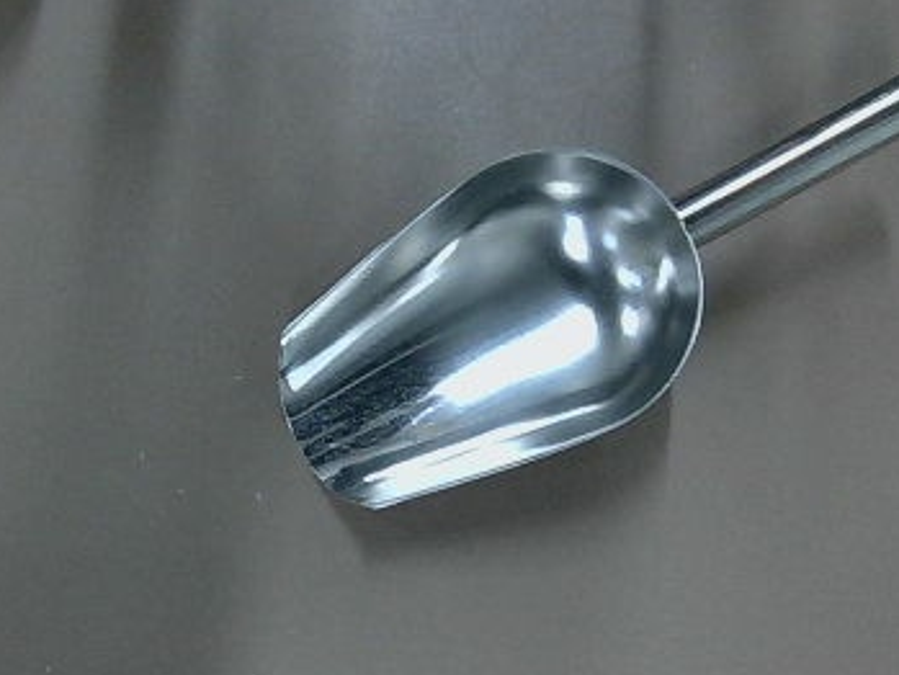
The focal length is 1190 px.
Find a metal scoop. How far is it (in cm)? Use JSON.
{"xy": [501, 361], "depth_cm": 40.1}
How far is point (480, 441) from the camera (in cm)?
39.9
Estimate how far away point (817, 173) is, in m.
0.388
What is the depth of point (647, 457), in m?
0.422
